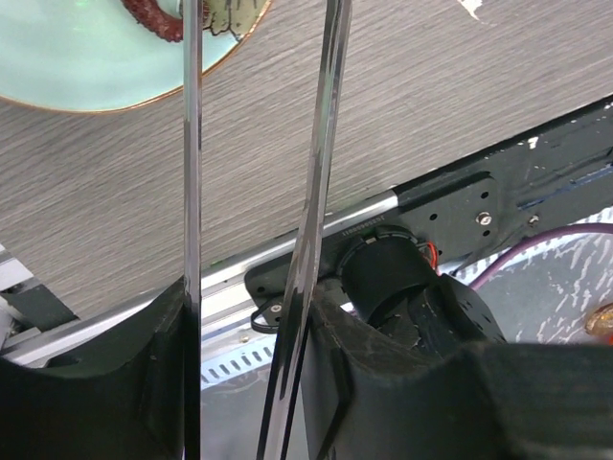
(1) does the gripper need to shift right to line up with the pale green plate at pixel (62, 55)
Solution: no
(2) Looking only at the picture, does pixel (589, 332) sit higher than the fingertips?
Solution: No.
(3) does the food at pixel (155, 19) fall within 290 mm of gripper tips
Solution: yes
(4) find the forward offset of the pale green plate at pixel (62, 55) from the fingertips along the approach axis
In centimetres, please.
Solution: 10.8 cm forward.
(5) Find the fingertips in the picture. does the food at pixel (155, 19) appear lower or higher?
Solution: Higher.
